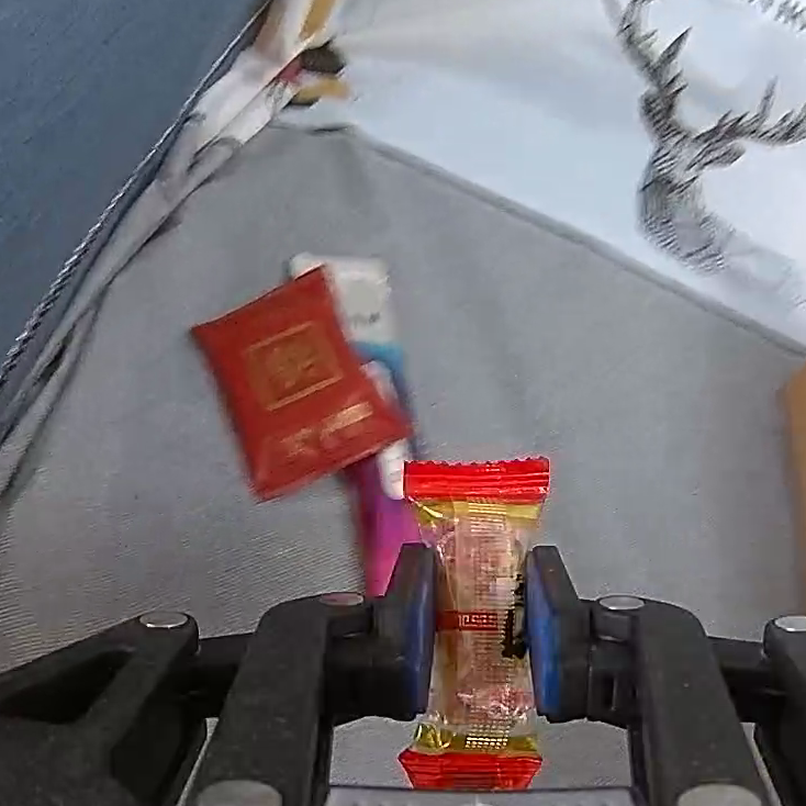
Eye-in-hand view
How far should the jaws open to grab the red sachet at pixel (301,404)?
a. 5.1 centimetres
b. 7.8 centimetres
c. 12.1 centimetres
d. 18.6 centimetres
a.
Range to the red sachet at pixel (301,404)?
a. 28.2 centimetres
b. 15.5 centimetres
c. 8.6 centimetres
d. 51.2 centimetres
a.
